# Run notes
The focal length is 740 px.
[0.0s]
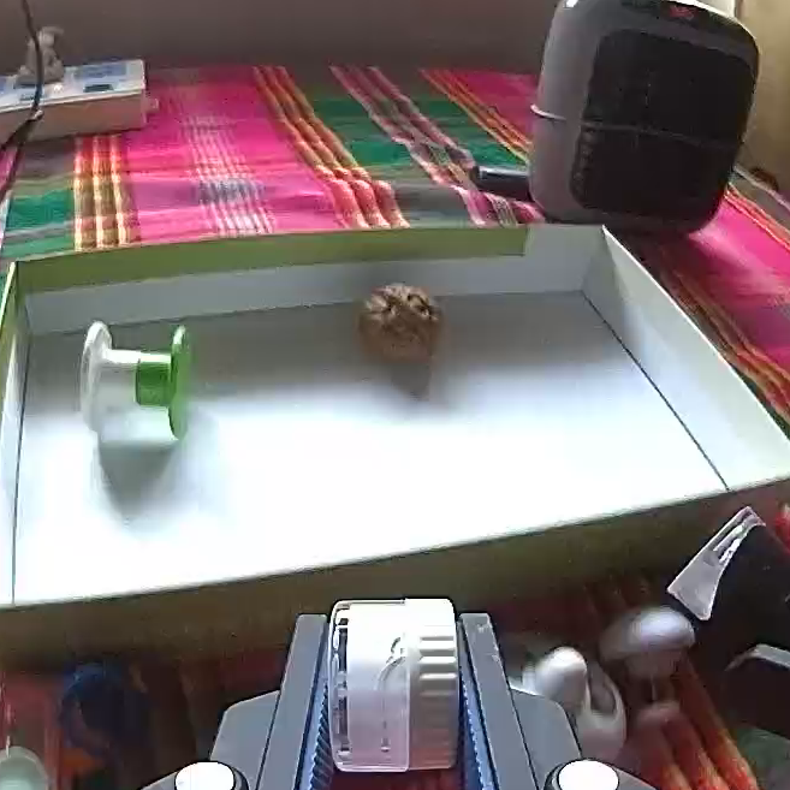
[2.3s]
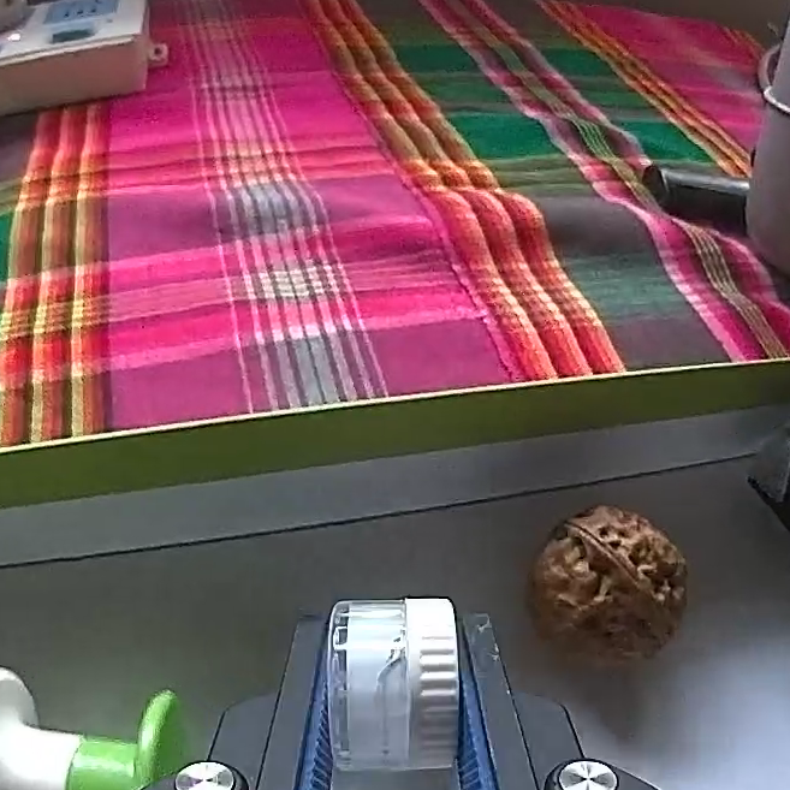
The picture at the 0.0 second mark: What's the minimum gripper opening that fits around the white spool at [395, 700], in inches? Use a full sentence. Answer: The real width of the white spool at [395, 700] is roughly 0.7 inches.
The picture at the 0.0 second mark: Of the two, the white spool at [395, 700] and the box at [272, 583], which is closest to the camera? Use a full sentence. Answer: Checking the white spool at [395, 700] against the box at [272, 583], the one with less depth is the white spool.
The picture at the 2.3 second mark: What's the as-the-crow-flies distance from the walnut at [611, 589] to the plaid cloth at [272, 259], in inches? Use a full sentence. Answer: Between the walnut at [611, 589] and the plaid cloth at [272, 259], the distance is 5.2 inches.
